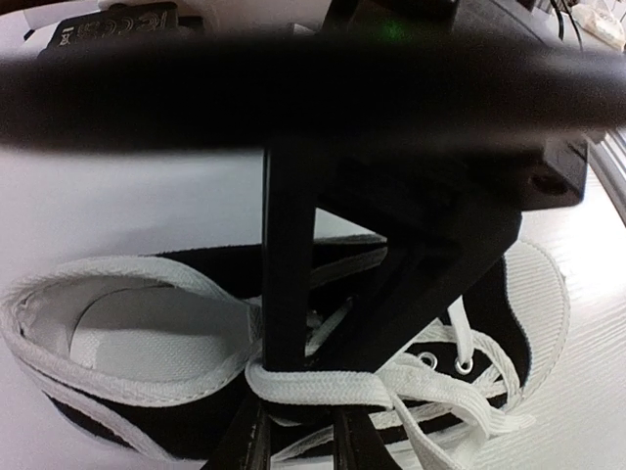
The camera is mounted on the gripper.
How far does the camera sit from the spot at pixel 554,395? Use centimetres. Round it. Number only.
14
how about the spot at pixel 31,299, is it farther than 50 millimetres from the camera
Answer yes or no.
yes
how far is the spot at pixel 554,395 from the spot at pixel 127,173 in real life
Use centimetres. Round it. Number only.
31
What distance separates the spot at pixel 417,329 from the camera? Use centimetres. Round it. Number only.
8
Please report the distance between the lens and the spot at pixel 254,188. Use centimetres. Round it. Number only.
20
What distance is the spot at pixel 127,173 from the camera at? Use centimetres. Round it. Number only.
21
